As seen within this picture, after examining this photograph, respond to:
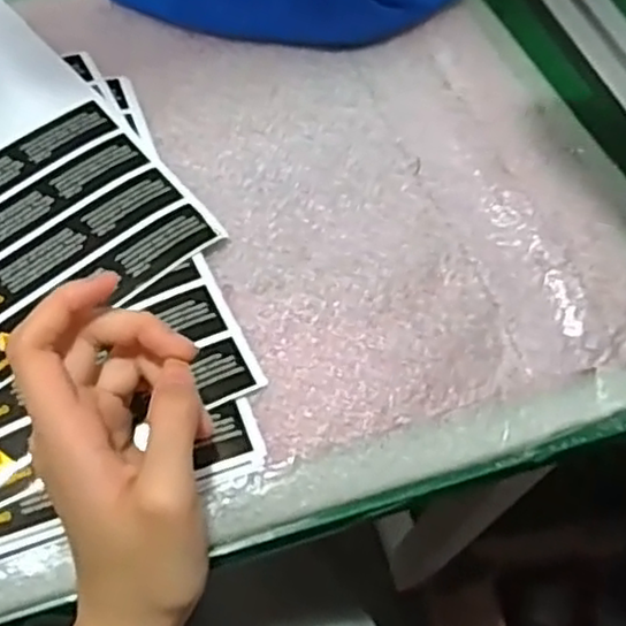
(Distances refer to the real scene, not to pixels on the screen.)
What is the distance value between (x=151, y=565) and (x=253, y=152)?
220 millimetres

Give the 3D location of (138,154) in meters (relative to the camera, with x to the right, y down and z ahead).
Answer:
(-0.088, -0.080, 0.394)

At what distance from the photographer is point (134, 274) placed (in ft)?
1.178

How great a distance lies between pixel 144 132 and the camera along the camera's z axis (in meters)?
0.409

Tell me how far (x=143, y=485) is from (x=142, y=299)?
11.1 cm

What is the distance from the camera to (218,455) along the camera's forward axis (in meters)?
0.334

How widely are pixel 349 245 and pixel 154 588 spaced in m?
0.179

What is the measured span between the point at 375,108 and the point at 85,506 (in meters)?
0.264

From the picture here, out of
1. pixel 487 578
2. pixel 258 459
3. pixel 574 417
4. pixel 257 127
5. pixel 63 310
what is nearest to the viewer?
pixel 63 310

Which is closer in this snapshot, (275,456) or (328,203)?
(275,456)

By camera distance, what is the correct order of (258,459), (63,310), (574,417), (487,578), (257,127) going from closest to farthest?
(63,310) → (258,459) → (574,417) → (257,127) → (487,578)

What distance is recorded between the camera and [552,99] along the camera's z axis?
447 mm

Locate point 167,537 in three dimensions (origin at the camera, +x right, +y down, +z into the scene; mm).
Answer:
(-47, 72, 264)

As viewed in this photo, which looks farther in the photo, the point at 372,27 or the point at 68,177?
the point at 372,27

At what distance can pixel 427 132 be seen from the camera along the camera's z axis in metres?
0.423

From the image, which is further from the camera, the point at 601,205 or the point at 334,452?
the point at 601,205

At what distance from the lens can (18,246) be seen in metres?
0.361

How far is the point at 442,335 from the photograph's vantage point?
0.367 m

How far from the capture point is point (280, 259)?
1.242 feet

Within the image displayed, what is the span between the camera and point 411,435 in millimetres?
352

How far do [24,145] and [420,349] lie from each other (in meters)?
0.218

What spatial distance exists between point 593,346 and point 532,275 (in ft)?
0.134

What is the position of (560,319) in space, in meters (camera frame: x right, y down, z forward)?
(0.112, 0.002, 0.381)
